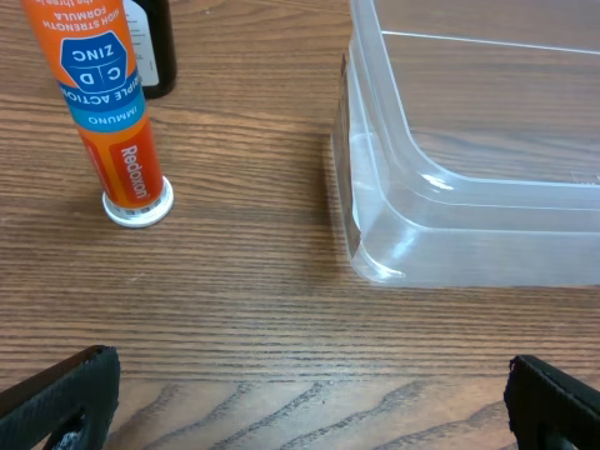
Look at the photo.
If you ran a tape measure from the lens to each object, which of the dark bottle near x=153, y=69 or the orange tube near x=80, y=29 would give the larger reading?
the dark bottle
Rebuilding this photo as paper cutout layers, should the orange tube near x=80, y=29 be placed behind the dark bottle near x=153, y=69?
no
If this photo were rotated 90 degrees clockwise, would the orange tube near x=80, y=29 end up nearer the top or bottom?
top
